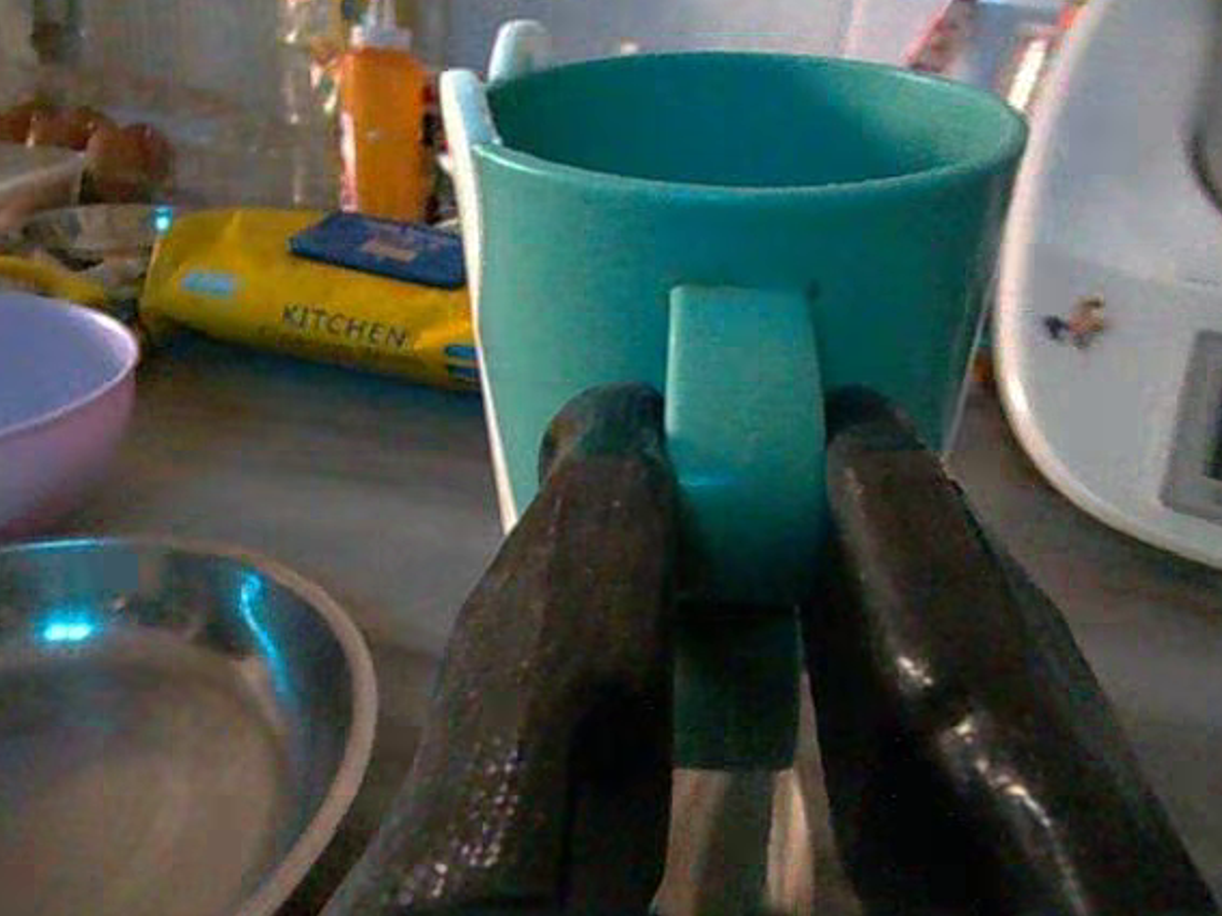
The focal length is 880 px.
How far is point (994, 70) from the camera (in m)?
0.581
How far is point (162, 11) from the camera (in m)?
0.704
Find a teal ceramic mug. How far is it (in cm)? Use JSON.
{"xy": [748, 233], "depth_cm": 9.2}
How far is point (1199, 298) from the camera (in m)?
0.366
